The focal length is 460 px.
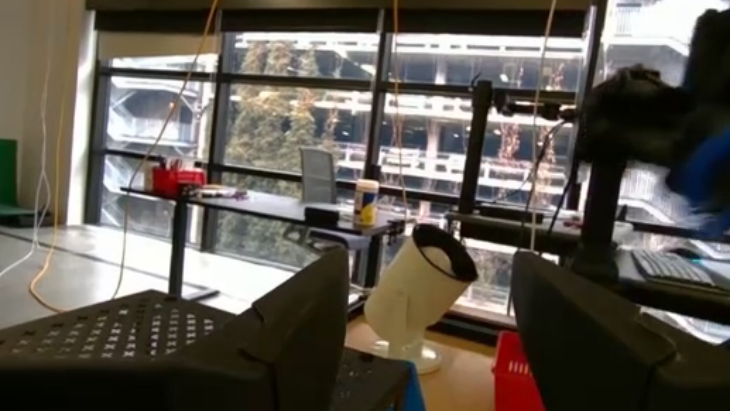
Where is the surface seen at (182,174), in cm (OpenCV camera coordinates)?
(-101.9, -17.6, 260.7)

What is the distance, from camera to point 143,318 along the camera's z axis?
13.19 inches

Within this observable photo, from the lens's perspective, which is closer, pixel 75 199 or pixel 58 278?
pixel 58 278

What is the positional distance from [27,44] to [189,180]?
2.493 meters

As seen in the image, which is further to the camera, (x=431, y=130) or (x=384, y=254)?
(x=431, y=130)

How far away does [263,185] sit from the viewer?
365.6 cm

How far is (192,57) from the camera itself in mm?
3739

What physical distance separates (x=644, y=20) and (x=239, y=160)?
2.988m

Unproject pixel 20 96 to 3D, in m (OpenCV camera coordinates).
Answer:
(-2.885, -0.915, 3.914)

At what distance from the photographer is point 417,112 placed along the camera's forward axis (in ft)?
10.393

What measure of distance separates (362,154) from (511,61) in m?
1.207

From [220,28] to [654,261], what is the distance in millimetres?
3487

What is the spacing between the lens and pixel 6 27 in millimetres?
3747

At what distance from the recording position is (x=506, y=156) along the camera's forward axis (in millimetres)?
2837

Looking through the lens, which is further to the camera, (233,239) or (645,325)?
(233,239)

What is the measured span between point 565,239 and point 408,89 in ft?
7.623

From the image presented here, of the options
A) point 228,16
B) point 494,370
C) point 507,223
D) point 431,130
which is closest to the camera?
point 494,370

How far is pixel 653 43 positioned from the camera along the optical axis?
8.530 feet

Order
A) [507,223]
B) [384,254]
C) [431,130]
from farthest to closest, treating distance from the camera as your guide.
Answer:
[431,130]
[384,254]
[507,223]

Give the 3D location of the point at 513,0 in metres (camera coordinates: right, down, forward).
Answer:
(0.925, -1.277, 2.761)

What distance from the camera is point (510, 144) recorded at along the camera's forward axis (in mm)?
2820

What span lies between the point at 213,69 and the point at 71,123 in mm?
1462

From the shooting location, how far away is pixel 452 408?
1.782 ft
